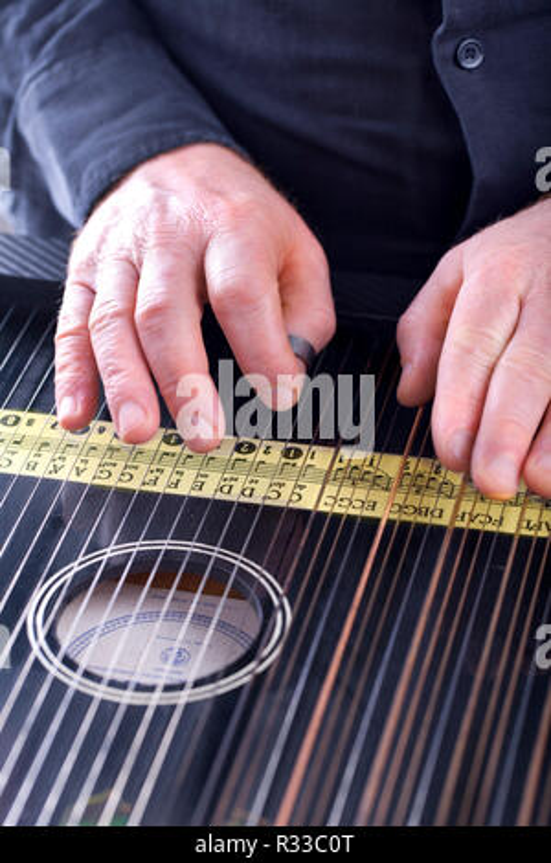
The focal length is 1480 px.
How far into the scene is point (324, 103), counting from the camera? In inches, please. 34 inches.
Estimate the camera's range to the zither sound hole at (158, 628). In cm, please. 61 centimeters.
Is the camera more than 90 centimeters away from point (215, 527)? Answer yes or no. No.
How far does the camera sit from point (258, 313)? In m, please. 0.70 meters.
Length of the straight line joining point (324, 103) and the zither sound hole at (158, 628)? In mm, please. 388 millimeters.
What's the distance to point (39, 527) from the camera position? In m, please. 0.66 meters.
